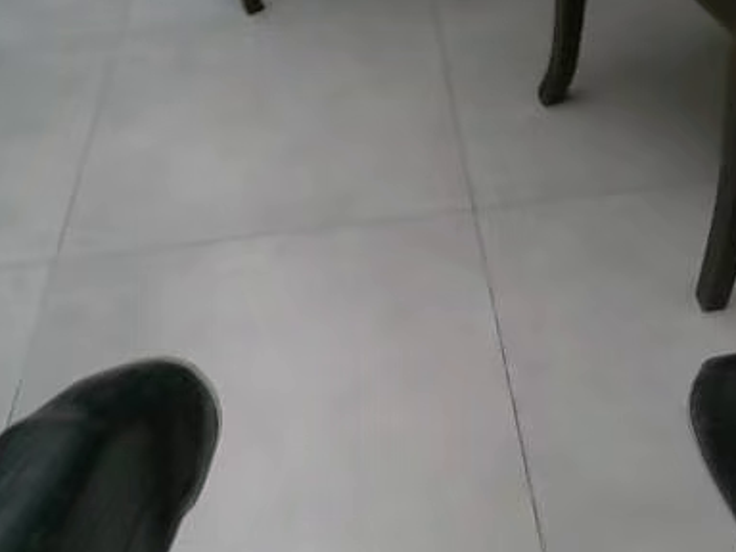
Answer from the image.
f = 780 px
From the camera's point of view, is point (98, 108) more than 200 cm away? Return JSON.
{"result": false}
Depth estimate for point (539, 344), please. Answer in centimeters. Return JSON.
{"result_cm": 86}
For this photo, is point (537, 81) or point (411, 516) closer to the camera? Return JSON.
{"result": "point (411, 516)"}
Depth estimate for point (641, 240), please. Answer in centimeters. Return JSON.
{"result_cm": 92}
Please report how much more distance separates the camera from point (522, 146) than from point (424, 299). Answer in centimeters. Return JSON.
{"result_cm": 14}
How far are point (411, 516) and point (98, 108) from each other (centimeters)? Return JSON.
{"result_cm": 83}
